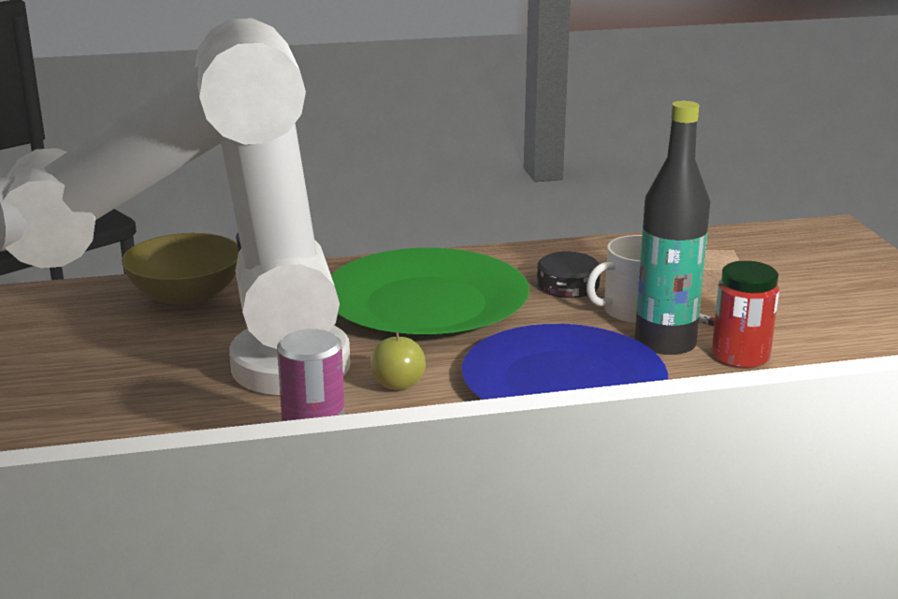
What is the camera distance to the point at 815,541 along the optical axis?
3.232 ft

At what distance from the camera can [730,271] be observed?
1416mm

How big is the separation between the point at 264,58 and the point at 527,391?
0.471 m

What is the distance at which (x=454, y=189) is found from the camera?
397.6cm

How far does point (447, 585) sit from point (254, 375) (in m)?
0.517

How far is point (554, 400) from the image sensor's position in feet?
2.906

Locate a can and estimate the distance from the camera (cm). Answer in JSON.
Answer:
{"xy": [311, 374], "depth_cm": 121.8}

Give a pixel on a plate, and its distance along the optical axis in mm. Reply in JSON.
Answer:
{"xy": [428, 290], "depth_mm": 1630}

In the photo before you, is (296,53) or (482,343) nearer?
(482,343)

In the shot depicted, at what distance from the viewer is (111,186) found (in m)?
1.342

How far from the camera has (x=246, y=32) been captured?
1.258 m

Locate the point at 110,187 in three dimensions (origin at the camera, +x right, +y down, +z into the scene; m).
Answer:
(-0.374, -0.124, 1.343)

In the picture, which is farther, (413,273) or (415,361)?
(413,273)

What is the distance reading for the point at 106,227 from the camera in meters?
2.446

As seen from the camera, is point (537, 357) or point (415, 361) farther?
point (537, 357)

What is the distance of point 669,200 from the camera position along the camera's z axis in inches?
54.97

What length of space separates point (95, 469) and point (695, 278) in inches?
32.49

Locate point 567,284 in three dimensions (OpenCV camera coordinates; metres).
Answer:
(0.156, -0.019, 1.606)

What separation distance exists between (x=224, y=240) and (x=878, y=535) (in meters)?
0.976
